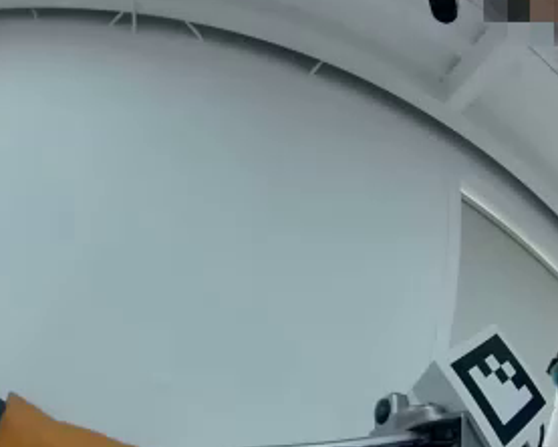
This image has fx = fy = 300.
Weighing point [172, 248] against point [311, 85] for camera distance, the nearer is point [172, 248].
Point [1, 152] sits 107.2 cm from the camera.
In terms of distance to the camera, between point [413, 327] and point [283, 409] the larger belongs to point [413, 327].
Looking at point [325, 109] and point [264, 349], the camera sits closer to point [264, 349].
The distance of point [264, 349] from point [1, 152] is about 149.6 cm.
